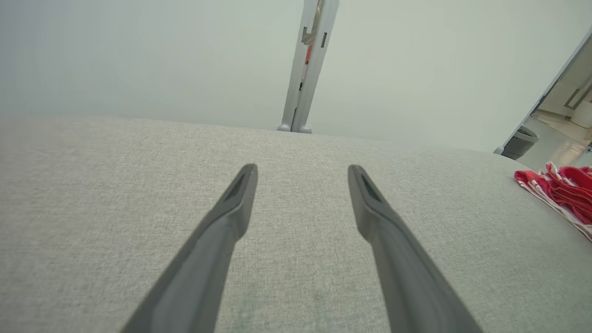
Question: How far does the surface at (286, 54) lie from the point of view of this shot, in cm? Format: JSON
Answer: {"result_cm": 56.5}

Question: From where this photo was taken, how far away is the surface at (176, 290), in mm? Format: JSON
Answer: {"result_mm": 54}

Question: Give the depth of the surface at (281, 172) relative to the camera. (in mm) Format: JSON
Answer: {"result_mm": 267}

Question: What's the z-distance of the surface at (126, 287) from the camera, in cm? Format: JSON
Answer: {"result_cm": 13.9}

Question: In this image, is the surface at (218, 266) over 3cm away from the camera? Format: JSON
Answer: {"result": true}

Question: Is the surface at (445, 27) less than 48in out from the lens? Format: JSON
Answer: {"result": true}

